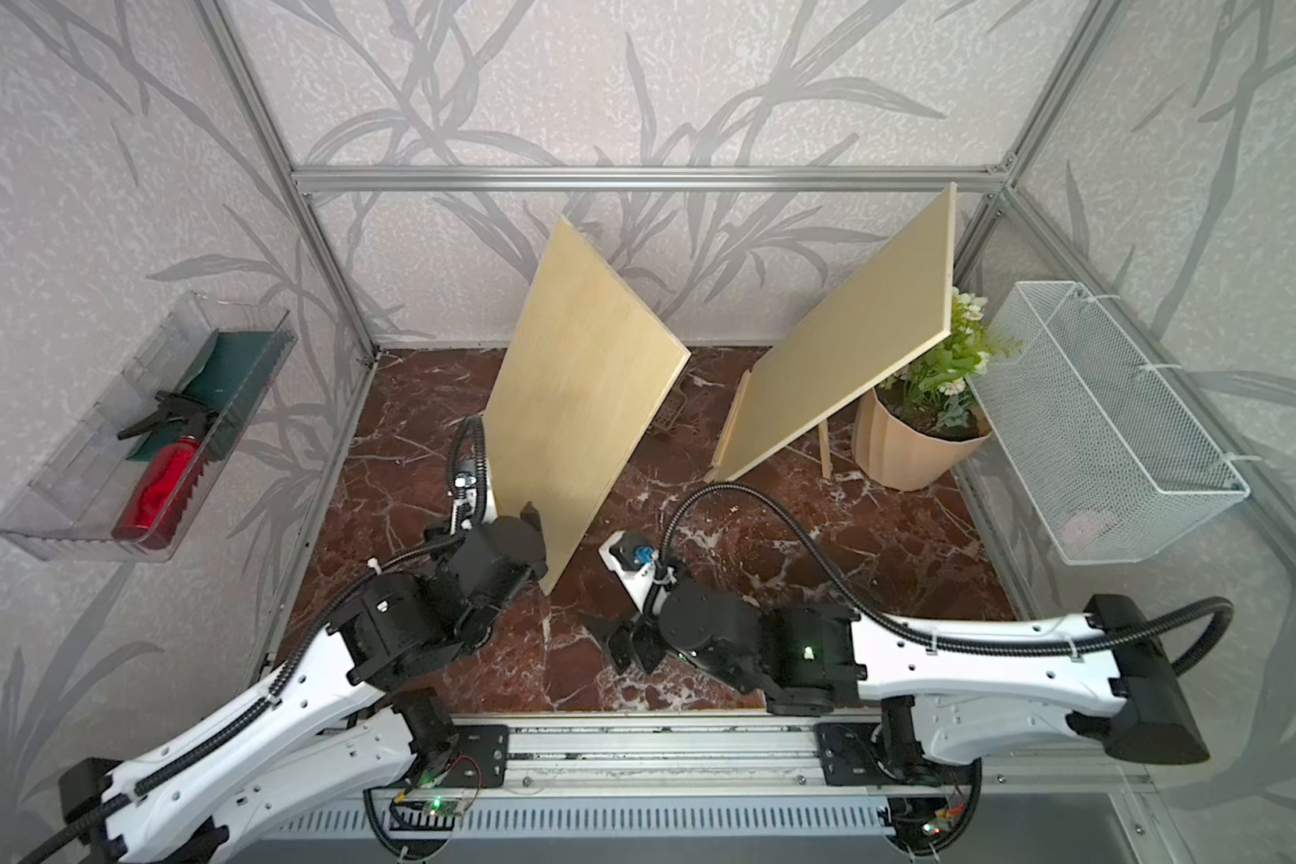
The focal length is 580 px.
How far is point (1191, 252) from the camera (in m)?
0.69
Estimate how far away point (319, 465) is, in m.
1.09
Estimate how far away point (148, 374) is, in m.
0.69
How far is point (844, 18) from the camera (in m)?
0.81
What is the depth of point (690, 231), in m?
1.07
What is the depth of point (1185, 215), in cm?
69.2
